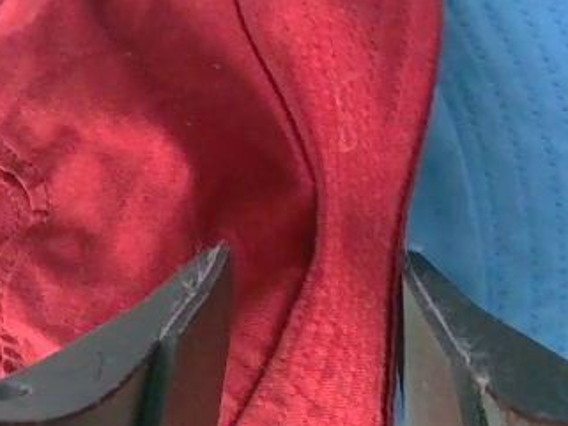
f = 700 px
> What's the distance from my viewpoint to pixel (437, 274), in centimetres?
Approx. 12.2 cm
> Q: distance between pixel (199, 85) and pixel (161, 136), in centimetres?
Approx. 1.6 cm
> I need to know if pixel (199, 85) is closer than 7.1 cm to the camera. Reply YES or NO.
NO
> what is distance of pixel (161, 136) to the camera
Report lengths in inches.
Approx. 6.2 in
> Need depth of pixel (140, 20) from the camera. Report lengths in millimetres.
Approx. 173 mm
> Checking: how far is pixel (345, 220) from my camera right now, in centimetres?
Approx. 15.3 cm
